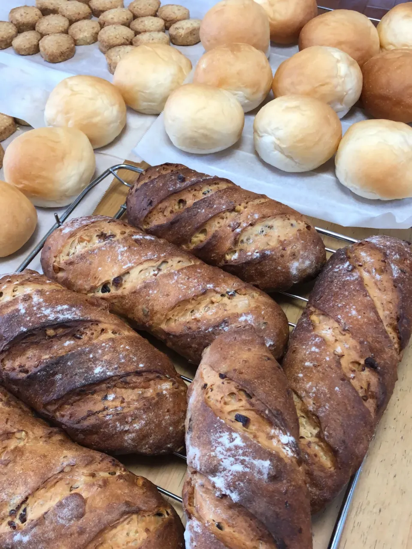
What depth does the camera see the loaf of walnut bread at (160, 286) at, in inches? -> 19.5 in
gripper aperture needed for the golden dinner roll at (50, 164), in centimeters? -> 8.5 cm
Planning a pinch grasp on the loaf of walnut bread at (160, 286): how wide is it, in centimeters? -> 6.9 cm
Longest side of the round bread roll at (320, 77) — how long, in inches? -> 3.2 in
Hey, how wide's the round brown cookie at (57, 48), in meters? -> 0.040 m
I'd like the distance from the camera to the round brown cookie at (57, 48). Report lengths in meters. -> 0.714 m
